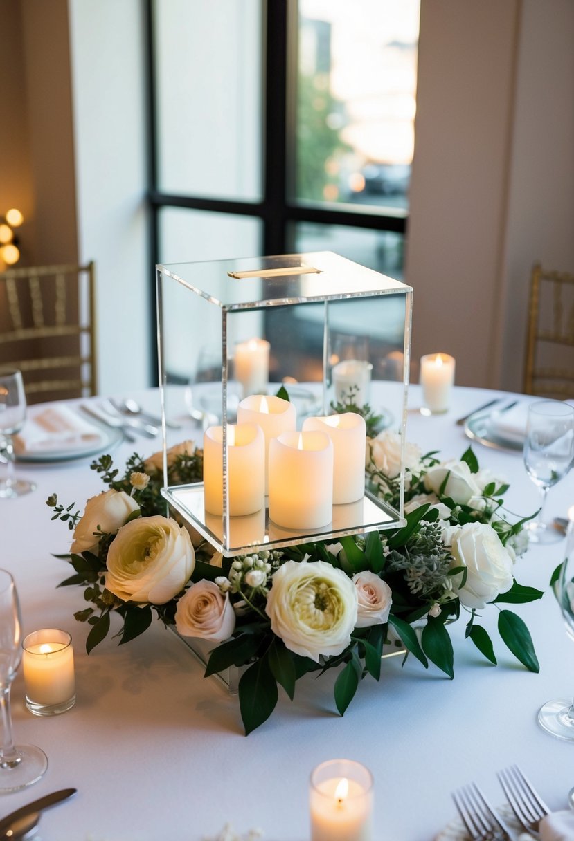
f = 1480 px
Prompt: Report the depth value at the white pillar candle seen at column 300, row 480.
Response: 61.2 inches

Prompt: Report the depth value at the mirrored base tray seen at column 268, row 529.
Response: 62.1 inches

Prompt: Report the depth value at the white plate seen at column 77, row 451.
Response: 83.9 inches

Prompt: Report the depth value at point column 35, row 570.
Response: 71.4 inches

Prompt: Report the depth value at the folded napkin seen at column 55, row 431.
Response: 86.7 inches

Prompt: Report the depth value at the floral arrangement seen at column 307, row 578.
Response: 59.6 inches

